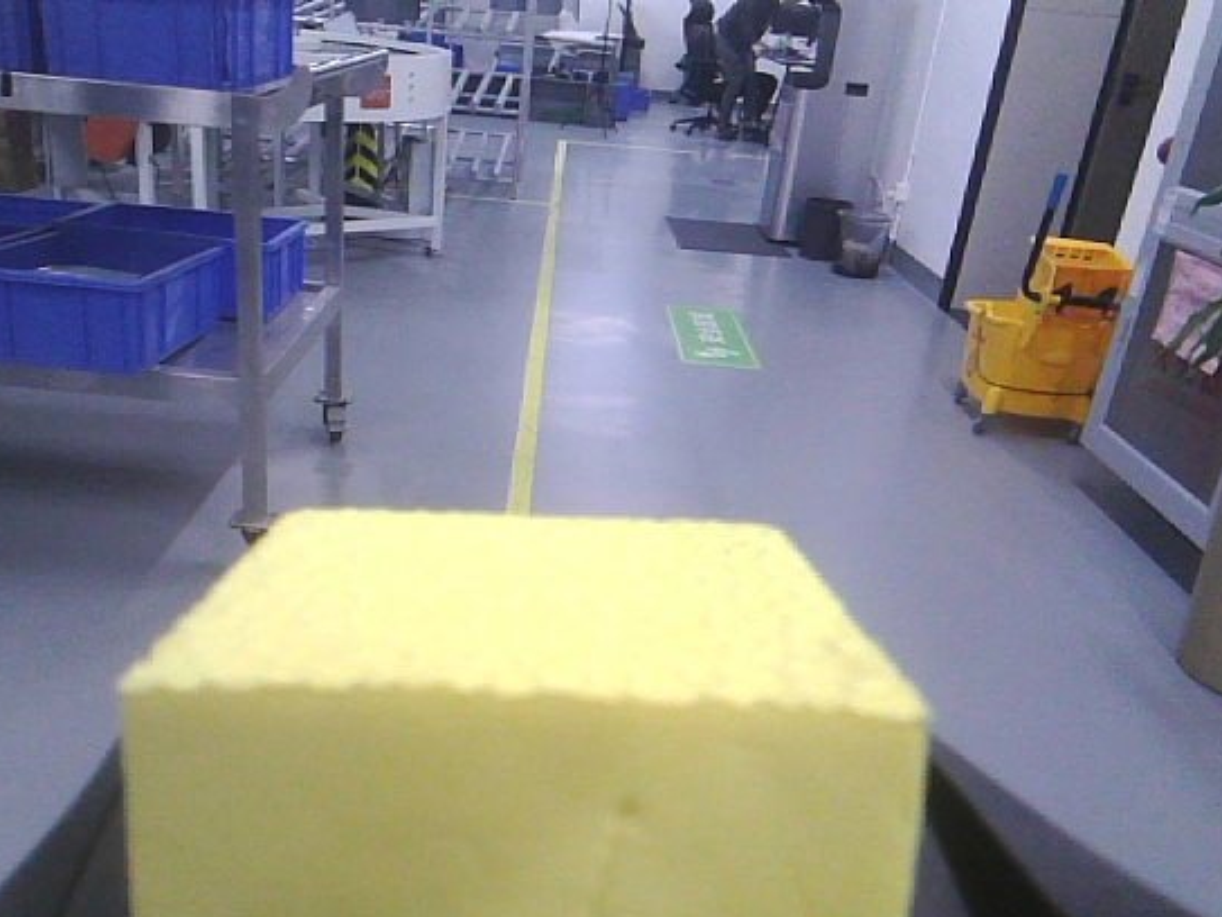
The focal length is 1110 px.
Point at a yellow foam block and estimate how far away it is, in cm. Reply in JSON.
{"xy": [526, 787], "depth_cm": 7.2}
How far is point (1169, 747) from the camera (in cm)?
184.8
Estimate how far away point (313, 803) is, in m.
0.072
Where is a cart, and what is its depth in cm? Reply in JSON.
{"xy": [252, 270], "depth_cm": 194.5}
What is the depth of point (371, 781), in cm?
7.2
